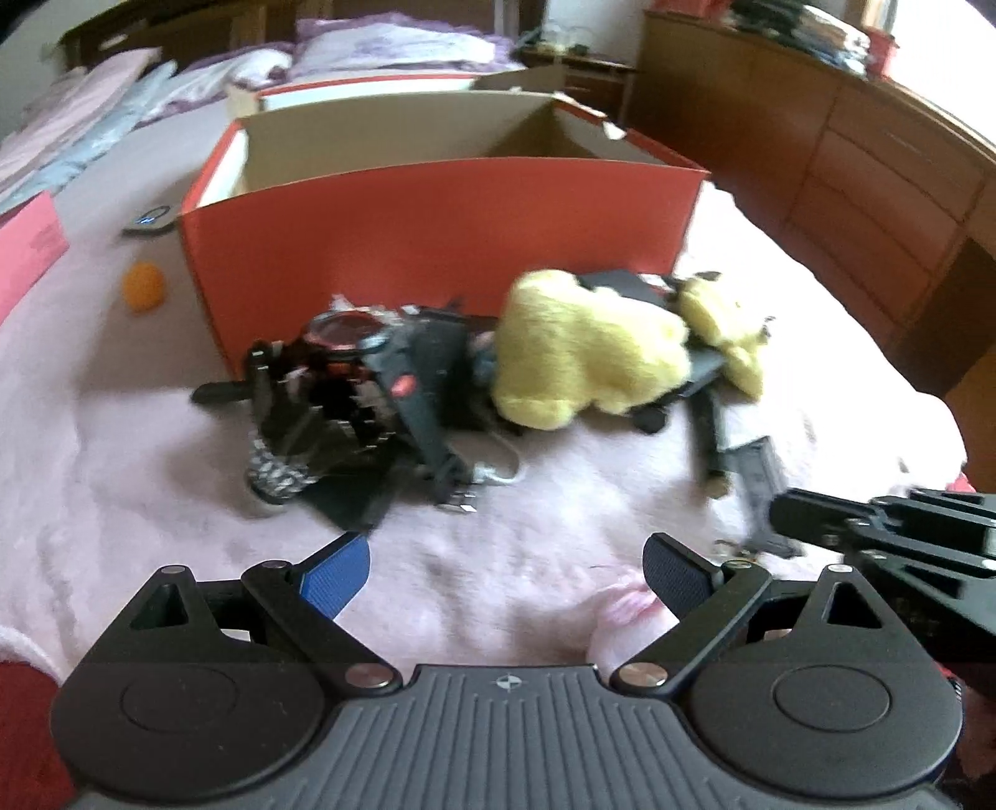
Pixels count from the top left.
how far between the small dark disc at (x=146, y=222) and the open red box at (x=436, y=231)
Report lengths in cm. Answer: 42.7 centimeters
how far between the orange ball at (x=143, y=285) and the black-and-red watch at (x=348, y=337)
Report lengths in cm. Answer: 26.0 centimeters
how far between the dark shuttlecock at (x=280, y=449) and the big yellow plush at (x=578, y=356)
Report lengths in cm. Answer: 14.1 centimeters
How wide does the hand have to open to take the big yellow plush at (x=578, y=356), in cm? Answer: 8.9 centimeters
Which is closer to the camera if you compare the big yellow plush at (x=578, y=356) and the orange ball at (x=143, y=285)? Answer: The big yellow plush
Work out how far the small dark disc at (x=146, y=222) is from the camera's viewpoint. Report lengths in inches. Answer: 15.0 inches
